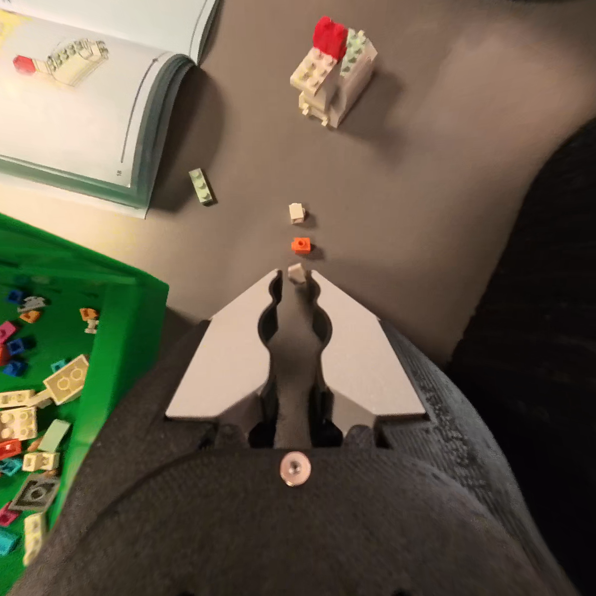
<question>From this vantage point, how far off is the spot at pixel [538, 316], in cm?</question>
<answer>About 11.9 centimetres.</answer>
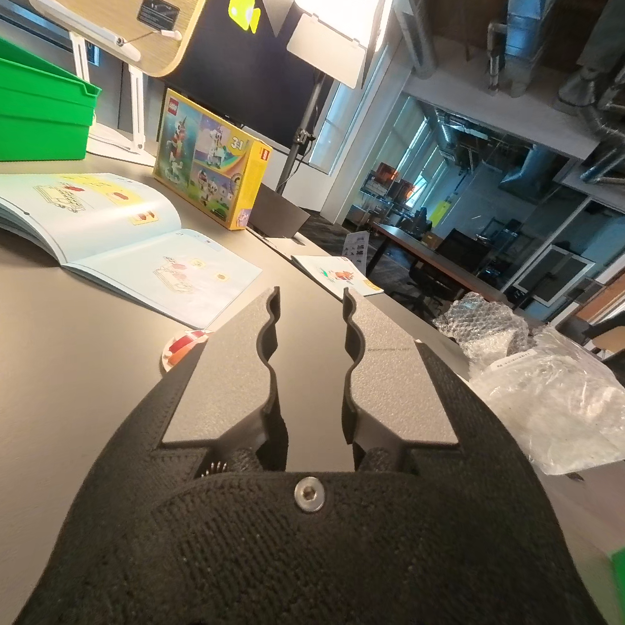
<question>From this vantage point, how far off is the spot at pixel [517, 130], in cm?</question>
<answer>About 369.6 centimetres.</answer>
